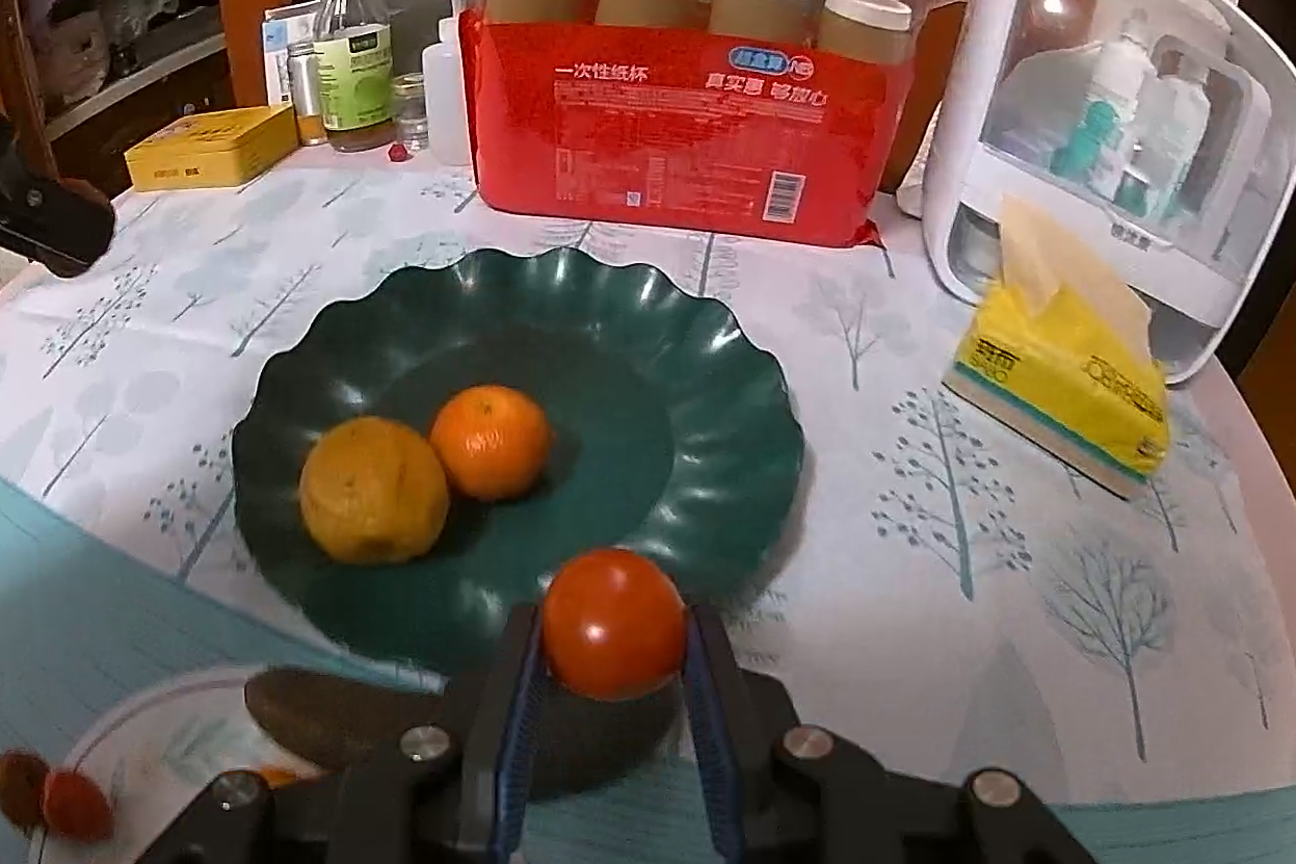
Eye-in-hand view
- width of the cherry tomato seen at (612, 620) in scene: 26 mm.
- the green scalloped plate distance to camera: 277 mm.
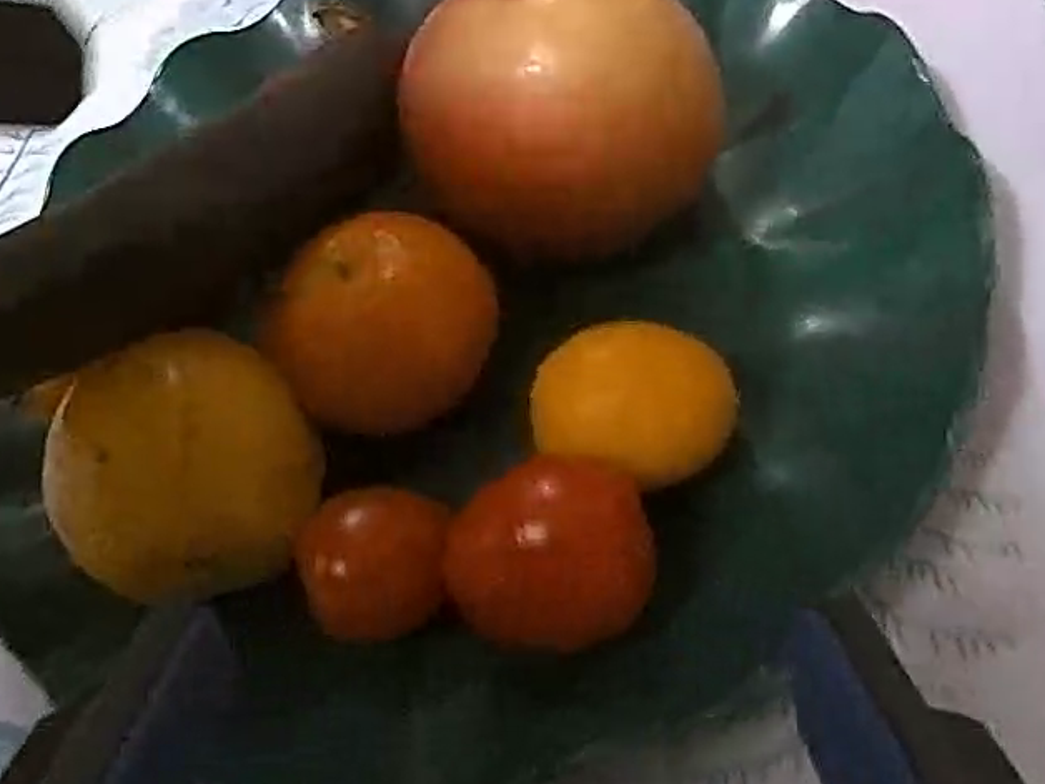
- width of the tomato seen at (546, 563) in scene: 34 mm.
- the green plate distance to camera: 202 mm.
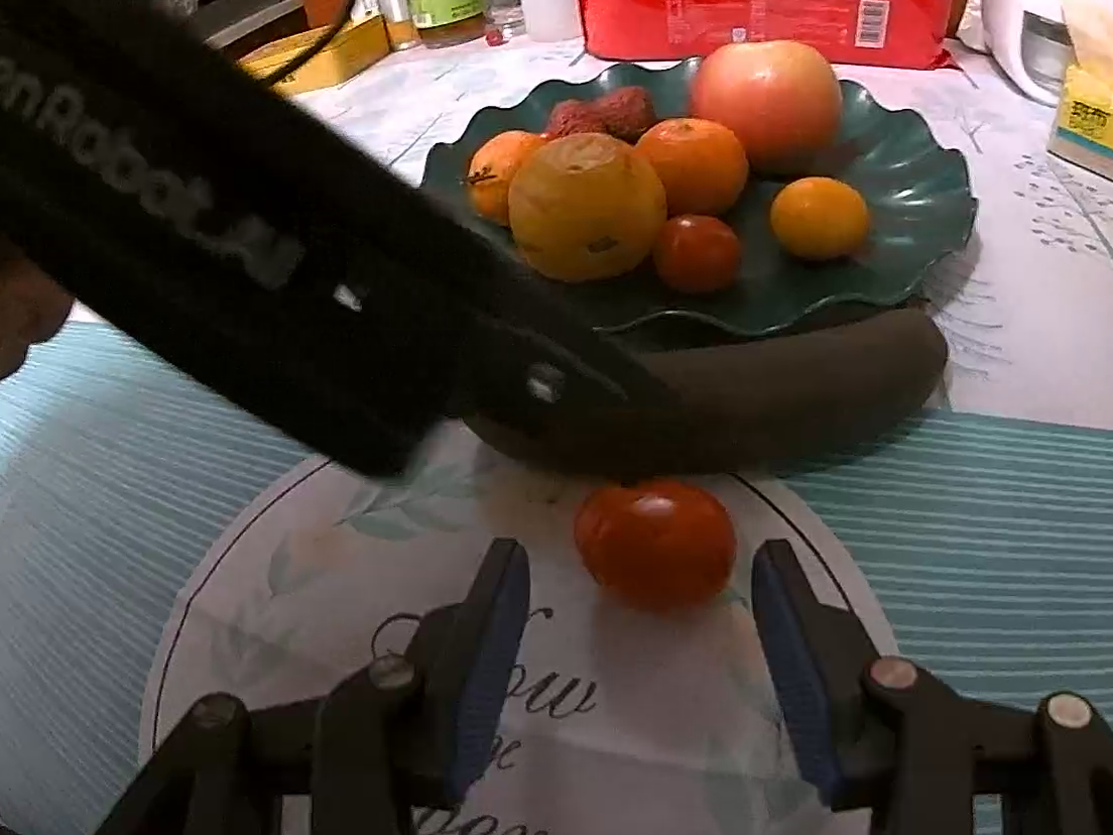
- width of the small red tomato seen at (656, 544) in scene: 33 mm.
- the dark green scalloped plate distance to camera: 240 mm.
